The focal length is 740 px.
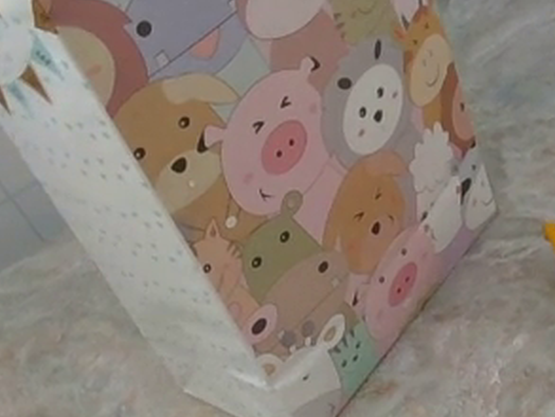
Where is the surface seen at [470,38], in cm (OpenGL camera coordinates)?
(18.5, 16.1, -71.0)

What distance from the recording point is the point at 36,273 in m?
0.670

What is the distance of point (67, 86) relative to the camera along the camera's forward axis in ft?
0.938

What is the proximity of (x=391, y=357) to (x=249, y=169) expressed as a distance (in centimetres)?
15.9

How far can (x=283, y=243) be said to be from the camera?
1.146ft

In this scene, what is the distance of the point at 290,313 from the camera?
0.358 meters

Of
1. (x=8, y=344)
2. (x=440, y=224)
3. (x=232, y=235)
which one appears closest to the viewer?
(x=232, y=235)

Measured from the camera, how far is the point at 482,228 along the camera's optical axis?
47.3 cm

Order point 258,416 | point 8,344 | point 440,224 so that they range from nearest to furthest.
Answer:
point 258,416, point 440,224, point 8,344

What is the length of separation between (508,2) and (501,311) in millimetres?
430

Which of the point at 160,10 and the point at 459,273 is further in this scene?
the point at 459,273

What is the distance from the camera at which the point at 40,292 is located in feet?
2.098

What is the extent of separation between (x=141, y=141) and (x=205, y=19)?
0.054 meters

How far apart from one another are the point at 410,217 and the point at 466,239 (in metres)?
0.069

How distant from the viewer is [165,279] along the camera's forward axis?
1.165 feet

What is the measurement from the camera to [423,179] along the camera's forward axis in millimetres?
418

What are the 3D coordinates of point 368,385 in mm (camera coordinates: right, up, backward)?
(52, -101, -412)

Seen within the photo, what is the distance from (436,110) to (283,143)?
12.0 centimetres

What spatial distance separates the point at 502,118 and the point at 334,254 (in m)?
0.271

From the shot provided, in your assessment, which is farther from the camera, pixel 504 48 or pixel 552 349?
pixel 504 48

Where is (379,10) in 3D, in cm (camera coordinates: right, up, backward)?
(5.1, 9.6, -37.1)

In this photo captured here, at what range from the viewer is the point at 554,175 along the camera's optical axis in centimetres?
49.7

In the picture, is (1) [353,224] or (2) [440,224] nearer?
(1) [353,224]
